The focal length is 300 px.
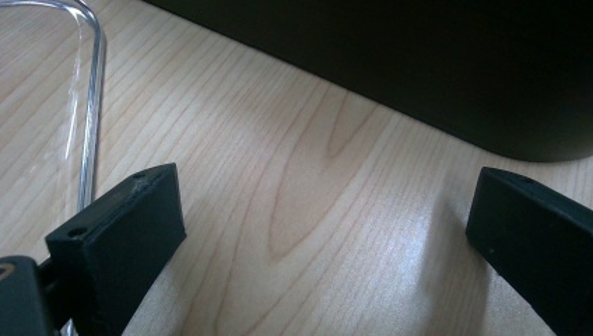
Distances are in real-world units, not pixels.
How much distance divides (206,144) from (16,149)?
68 mm

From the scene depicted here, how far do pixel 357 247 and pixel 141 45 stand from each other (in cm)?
12.0

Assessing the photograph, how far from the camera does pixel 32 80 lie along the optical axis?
12.1cm

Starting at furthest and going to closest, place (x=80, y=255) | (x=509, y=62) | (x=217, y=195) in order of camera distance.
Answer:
1. (x=217, y=195)
2. (x=509, y=62)
3. (x=80, y=255)

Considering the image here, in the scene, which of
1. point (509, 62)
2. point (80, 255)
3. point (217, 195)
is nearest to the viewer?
point (80, 255)

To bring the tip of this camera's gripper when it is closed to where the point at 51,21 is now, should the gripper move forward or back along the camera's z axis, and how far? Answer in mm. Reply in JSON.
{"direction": "forward", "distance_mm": 21}

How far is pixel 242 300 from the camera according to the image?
0.087m

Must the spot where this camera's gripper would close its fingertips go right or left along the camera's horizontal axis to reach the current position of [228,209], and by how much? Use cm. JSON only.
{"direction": "left", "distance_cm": 3.2}

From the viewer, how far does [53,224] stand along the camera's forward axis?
96 millimetres

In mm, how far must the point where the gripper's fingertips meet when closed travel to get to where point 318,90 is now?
38

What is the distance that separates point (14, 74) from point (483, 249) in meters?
0.180

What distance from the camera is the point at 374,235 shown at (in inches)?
3.74

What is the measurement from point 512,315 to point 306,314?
58 mm

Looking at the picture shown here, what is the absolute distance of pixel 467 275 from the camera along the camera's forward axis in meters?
0.090

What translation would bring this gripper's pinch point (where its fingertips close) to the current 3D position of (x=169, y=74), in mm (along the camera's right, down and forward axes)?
(-61, -45, 9)

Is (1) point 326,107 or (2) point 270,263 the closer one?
(2) point 270,263

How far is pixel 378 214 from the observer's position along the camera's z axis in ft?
0.321

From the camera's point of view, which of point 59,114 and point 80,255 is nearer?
point 80,255

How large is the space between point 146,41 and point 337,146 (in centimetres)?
9.5

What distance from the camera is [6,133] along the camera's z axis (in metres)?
0.110

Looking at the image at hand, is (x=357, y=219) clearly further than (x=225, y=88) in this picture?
No

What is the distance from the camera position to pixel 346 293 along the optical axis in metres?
0.088

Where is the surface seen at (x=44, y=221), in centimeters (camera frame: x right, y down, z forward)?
(-8.1, 1.7, 9.6)

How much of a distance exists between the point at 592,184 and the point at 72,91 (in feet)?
0.631

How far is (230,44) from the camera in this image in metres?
0.130

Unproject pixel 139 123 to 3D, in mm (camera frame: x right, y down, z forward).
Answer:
(-58, -17, 112)

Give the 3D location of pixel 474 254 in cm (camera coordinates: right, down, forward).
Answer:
(5.5, 2.6, 9.3)
